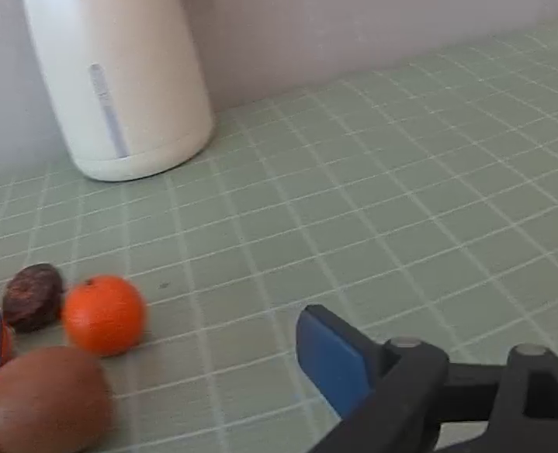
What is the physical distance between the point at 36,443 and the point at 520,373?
0.188 m

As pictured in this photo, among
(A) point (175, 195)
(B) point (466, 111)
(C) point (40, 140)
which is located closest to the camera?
(A) point (175, 195)

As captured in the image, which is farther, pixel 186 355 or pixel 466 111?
pixel 466 111

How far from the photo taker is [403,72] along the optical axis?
537 millimetres

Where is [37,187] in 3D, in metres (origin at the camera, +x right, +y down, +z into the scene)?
(-0.210, -0.033, 0.475)

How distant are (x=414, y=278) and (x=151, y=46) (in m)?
0.256

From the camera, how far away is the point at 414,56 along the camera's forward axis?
0.574 m

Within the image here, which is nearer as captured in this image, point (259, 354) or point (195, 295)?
point (259, 354)

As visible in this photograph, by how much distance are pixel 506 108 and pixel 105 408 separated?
36.8cm

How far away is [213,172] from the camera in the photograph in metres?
0.434

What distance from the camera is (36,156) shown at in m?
0.540

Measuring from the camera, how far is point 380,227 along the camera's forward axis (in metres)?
0.333

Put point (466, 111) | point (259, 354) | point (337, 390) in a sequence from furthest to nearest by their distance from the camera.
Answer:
point (466, 111) > point (259, 354) > point (337, 390)

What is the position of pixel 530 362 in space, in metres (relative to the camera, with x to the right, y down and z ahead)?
(0.044, 0.023, 0.091)

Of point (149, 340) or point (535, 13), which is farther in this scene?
point (535, 13)

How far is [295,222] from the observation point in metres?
0.354

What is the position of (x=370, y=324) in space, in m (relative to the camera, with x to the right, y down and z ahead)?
(0.044, 0.046, 0.268)

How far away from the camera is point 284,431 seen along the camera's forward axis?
22.2 centimetres

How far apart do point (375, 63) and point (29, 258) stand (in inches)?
15.27

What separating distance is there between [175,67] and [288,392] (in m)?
0.280

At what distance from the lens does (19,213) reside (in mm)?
436

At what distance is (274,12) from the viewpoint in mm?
527

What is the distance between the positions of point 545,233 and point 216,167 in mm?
248
